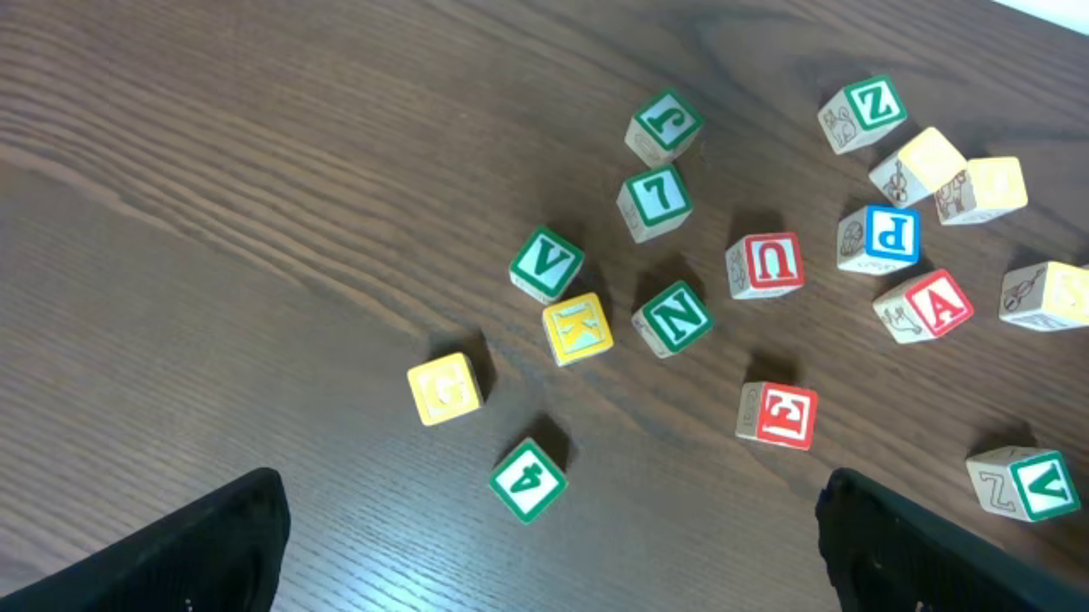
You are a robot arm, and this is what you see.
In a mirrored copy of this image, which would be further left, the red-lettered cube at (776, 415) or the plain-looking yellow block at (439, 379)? The red-lettered cube.
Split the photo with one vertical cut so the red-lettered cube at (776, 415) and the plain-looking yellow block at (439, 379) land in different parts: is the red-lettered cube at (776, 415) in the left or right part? Right.
